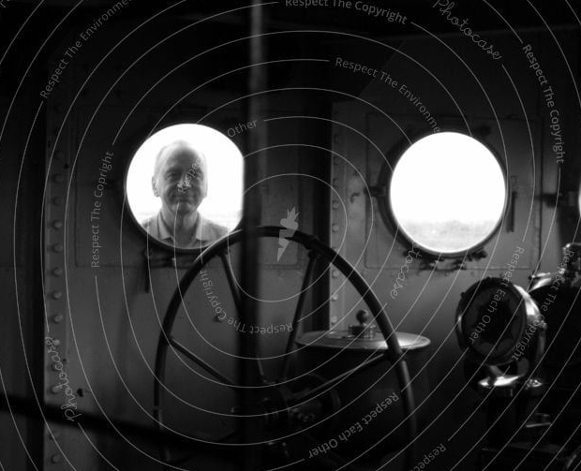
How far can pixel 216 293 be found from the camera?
2.63m

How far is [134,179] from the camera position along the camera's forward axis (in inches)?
99.9

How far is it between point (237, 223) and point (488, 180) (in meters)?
0.80

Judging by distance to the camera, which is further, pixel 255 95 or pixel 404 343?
pixel 404 343

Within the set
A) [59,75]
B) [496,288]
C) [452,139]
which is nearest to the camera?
[496,288]

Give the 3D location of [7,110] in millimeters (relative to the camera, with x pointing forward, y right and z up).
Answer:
(2385, -739, 327)

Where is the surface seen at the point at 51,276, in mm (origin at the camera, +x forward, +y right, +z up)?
(2419, -636, -110)

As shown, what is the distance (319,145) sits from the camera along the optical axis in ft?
8.81

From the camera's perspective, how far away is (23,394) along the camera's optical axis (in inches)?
95.7

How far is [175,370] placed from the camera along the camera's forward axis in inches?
103

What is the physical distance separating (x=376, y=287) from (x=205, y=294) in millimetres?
521

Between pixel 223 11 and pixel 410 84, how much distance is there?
0.86m

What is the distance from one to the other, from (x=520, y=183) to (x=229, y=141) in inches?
36.6

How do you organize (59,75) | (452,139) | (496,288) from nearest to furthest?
(496,288) < (59,75) < (452,139)

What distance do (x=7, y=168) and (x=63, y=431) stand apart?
0.72 metres

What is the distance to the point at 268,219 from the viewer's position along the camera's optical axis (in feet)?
8.65

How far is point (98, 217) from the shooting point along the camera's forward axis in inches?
98.1

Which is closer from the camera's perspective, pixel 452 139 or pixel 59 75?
pixel 59 75

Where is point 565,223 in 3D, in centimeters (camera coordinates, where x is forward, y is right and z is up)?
(293, 88, 4)

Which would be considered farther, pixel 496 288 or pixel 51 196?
pixel 51 196

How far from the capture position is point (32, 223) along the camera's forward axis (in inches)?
95.5

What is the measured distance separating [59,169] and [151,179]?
0.27 meters

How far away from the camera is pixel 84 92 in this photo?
96.4 inches
